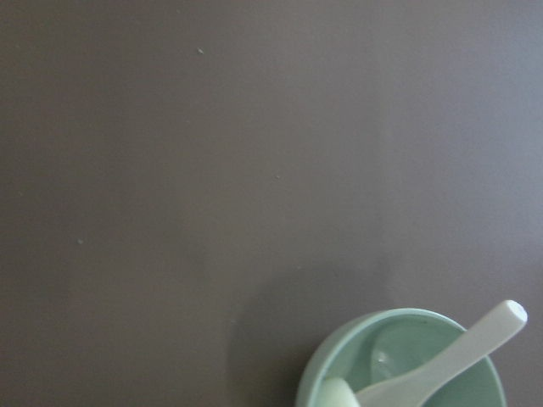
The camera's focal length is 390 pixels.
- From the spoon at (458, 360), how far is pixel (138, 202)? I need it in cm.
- 21.2 cm
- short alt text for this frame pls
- White spoon in a pale green bowl
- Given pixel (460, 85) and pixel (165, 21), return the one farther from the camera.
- pixel (460, 85)
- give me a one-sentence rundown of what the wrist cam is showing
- A pale green bowl with a white spoon resting in it sits at the bottom right of a mostly empty brownish-grey surface, partly cut off by the frame.
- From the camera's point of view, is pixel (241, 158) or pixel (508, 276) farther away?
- pixel (508, 276)
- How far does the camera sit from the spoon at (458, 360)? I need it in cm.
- 22.8 cm
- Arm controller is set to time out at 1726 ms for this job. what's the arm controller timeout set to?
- 1726 ms
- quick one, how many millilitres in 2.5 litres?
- 2500 ml
